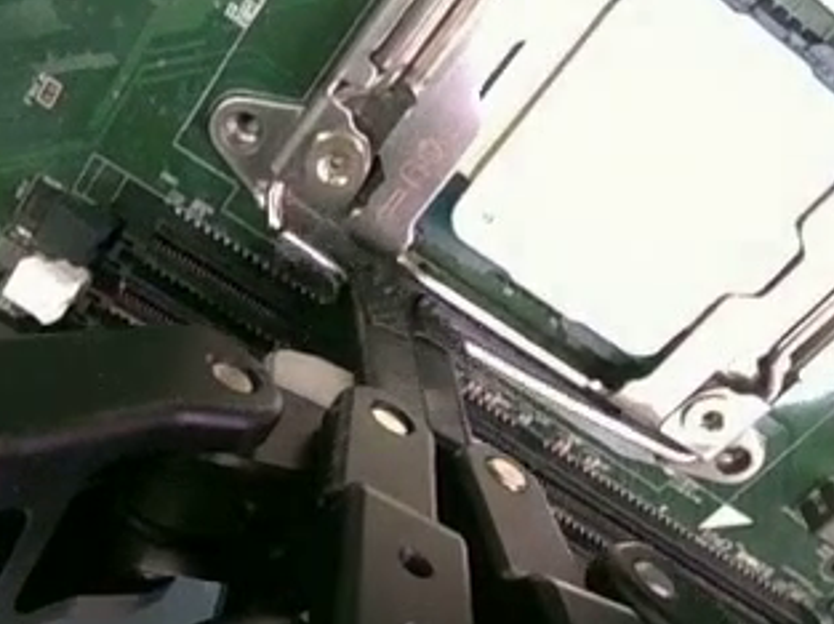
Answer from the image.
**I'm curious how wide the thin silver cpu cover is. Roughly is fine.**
4 centimetres

